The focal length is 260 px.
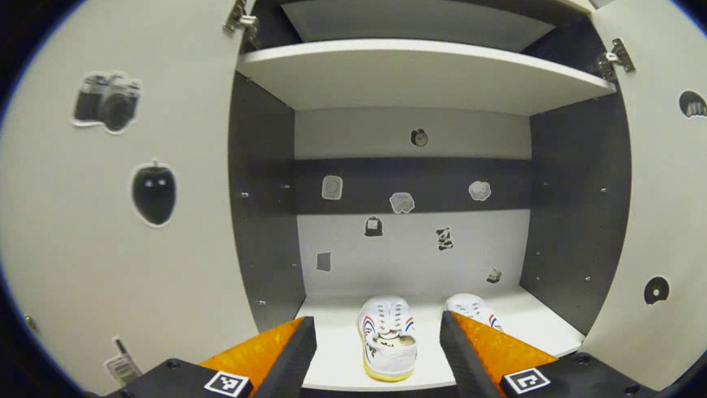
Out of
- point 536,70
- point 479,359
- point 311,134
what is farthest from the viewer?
point 311,134

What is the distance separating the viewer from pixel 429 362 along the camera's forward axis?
289 mm

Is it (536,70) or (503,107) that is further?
(503,107)

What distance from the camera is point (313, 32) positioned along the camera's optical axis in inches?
16.87

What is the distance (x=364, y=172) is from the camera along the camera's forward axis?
0.498 meters

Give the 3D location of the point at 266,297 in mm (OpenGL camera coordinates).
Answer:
(-126, -157, -332)

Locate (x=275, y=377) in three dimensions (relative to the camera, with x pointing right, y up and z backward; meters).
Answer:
(-0.033, -0.081, -0.077)

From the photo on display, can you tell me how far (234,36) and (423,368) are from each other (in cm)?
54.1

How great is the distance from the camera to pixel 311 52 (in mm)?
247

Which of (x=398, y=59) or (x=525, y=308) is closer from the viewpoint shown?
(x=398, y=59)

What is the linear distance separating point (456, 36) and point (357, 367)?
0.703 metres

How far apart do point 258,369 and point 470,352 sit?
94mm

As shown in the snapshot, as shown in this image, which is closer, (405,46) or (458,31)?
(405,46)

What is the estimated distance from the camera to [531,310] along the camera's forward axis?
14.90 inches

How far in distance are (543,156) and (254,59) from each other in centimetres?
54.1

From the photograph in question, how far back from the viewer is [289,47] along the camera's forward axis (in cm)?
24.8

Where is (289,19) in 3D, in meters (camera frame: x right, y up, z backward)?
(-0.131, 0.382, -0.368)

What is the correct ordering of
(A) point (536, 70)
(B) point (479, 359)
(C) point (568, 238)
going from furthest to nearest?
(C) point (568, 238)
(A) point (536, 70)
(B) point (479, 359)

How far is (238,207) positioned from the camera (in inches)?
11.18

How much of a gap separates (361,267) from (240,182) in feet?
1.087

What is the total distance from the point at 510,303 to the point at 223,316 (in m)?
0.513

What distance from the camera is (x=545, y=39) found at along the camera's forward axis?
12.18 inches

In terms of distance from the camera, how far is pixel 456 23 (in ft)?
1.178
